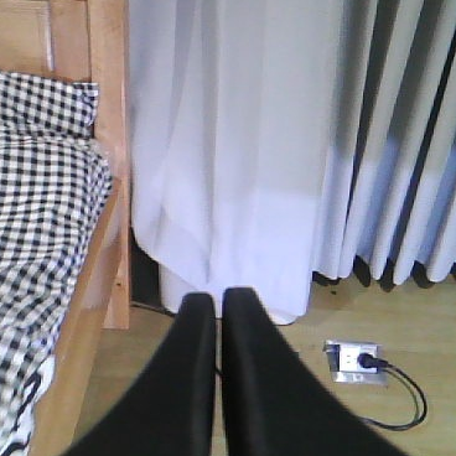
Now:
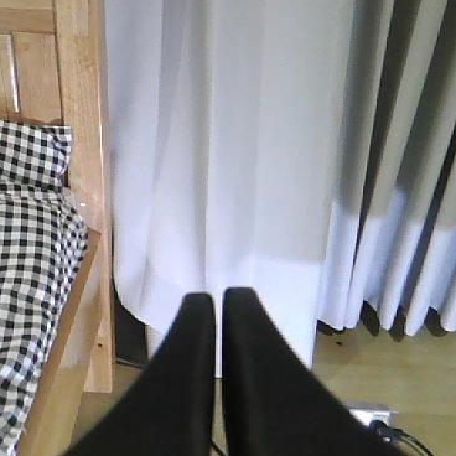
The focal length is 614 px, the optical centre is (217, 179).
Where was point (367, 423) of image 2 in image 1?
[355, 356]
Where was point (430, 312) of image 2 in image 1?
[416, 266]
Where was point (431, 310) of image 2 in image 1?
[417, 263]
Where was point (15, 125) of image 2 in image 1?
[50, 81]
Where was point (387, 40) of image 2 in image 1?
[376, 12]
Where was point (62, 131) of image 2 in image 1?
[90, 87]
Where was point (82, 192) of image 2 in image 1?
[106, 142]
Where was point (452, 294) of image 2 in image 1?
[437, 246]
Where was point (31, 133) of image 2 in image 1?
[63, 88]
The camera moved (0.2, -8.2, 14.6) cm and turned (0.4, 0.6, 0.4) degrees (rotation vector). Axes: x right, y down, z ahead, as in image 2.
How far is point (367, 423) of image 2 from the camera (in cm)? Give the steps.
Same point in image 1: (355, 356)
Lens distortion: small
With the camera's turn undone = (355, 356) rotated by (-0.4, -0.6, -0.4) degrees = (350, 359)
Parallax in y = 359 − 423 = -64 px
Pixels from centre = 359 − 179 = 180 px
Depth = (focal length × move down − pixels from centre × move ahead) ÷ parallax = (614 × (-8.2) − 180 × 14.6) ÷ (-64) = (-5034.8 − 2628) ÷ (-64) = -7662.8 ÷ (-64) = 119.7 cm
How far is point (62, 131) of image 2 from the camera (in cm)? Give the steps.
Same point in image 1: (90, 87)
Lens distortion: small
With the camera's turn undone = (90, 87) rotated by (-0.4, -0.6, -0.4) degrees = (83, 92)
Parallax in y = 92 − 131 = -39 px
Pixels from centre = 92 − 179 = -87 px
Depth = (focal length × move down − pixels from centre × move ahead) ÷ parallax = (614 × (-8.2) − (-87) × 14.6) ÷ (-39) = (-5034.8 − (-1270.2)) ÷ (-39) = -3764.6 ÷ (-39) = 96.5 cm
